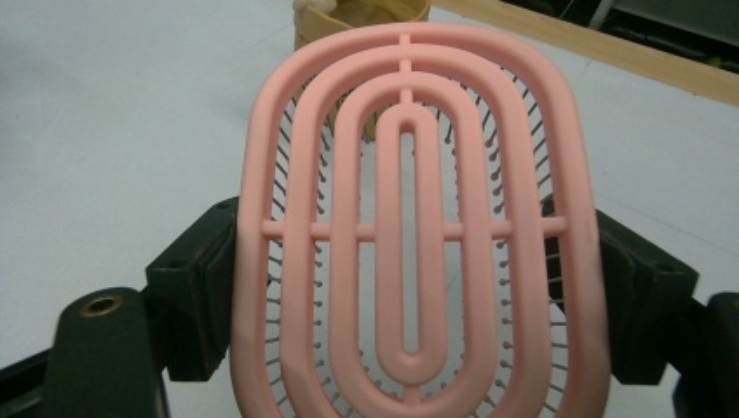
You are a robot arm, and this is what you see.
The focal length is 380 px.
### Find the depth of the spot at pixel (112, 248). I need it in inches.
7.8

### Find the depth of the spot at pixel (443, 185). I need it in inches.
9.1

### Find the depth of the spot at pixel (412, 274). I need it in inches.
7.6

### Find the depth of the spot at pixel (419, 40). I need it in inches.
3.5

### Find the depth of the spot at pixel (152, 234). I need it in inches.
8.0

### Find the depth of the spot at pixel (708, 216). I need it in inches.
8.6

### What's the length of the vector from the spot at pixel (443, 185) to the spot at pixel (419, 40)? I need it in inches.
5.8

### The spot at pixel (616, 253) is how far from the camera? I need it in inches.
2.6

